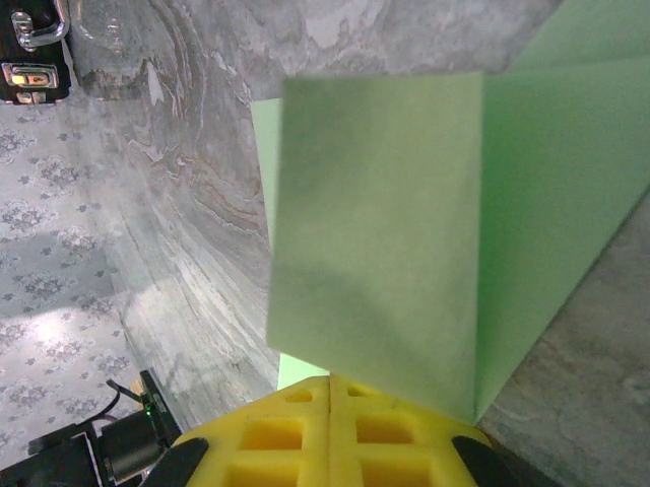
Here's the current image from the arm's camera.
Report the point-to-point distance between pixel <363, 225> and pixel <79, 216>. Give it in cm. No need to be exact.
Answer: 72 centimetres
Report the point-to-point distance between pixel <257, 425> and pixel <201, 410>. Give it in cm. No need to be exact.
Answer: 23 centimetres
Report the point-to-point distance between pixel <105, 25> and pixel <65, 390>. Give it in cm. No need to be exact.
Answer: 66 centimetres
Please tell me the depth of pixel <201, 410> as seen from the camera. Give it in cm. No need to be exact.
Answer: 27 centimetres
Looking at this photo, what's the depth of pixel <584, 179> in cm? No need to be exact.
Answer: 4 centimetres
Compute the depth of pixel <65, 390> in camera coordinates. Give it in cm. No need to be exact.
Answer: 67 centimetres
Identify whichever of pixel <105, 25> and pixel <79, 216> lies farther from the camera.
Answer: pixel <79, 216>
